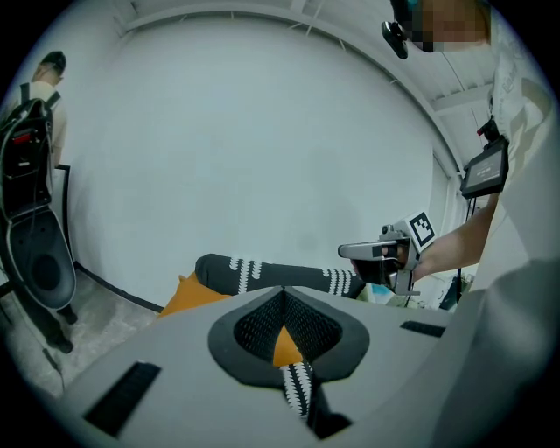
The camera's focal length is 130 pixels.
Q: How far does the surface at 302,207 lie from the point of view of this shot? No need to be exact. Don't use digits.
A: Seventy-seven centimetres.
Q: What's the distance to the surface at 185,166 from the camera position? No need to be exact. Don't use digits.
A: Sixty-one centimetres.
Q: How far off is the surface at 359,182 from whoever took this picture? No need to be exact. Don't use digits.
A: Eighty-two centimetres.
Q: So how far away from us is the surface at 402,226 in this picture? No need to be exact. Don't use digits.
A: Twenty centimetres.
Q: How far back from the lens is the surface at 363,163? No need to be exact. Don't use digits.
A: Eighty-one centimetres.
